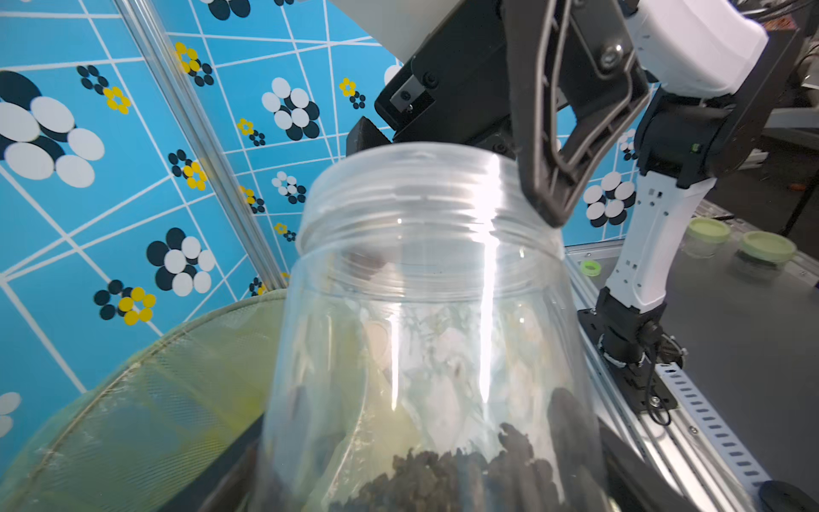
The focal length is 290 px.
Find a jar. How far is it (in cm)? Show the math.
Location: (706, 231)
Opposite edges: (701, 257), (711, 218)
Span in the image = √((711 - 701)² + (257 - 218)²) = 40 px
True span ≈ 9.1 cm
Depth = focal length × true span / span in the image = 290 × 9.1 / 40 = 66.0 cm
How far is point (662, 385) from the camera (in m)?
0.460
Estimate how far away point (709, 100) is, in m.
0.277
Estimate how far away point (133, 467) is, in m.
0.278
